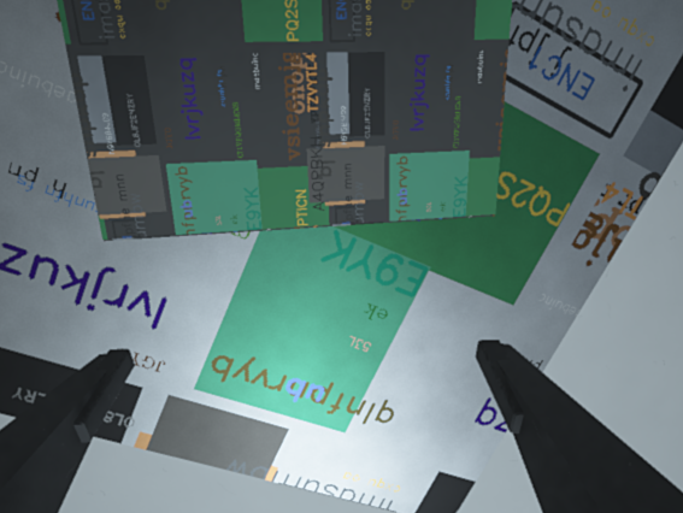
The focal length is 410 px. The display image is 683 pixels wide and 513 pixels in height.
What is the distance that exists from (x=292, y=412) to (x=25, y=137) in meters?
0.208

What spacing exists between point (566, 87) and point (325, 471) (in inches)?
10.89

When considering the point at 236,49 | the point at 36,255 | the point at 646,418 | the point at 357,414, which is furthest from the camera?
the point at 646,418

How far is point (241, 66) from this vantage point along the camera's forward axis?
0.554 ft

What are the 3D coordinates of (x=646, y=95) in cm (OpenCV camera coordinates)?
(17.3, -9.2, 23.6)

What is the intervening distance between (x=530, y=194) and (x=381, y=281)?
101 millimetres

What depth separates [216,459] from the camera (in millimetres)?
260

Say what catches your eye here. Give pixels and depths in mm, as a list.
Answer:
- book (286, 88): 174 mm

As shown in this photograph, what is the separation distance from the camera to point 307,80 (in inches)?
6.88

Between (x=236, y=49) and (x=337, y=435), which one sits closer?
(x=236, y=49)

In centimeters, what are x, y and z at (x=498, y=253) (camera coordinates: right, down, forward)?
(9.4, -0.2, 25.0)

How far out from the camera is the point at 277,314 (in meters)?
0.238

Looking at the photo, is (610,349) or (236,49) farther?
(610,349)

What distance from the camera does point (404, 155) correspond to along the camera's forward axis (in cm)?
19.2

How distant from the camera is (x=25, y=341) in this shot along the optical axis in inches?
8.58

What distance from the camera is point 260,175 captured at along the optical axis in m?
0.183

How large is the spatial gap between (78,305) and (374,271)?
16.4 cm

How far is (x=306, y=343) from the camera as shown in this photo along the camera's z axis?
246 millimetres
